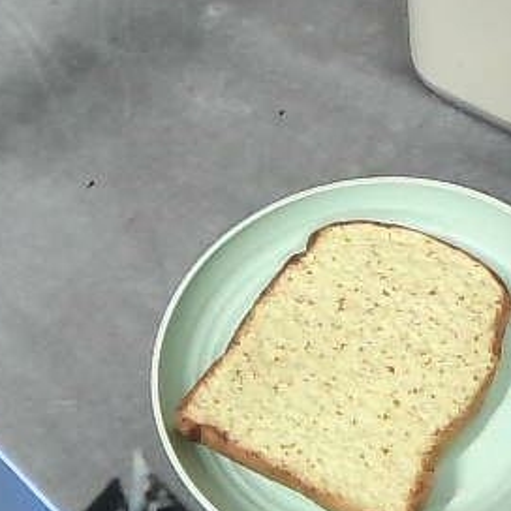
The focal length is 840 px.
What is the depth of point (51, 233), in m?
0.51
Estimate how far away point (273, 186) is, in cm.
47.4
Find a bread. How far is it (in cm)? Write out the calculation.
Location: (361, 357)
Endpoints: (254, 306), (466, 419)
Size in the image = √((466 - 254)² + (419 - 306)²) = 240 px
Actual size ≈ 10.8 cm
Distance from the camera = focal length × actual size / size in the image = 840 × 10.8 / 240 = 37.8 cm
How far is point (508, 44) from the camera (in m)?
0.38
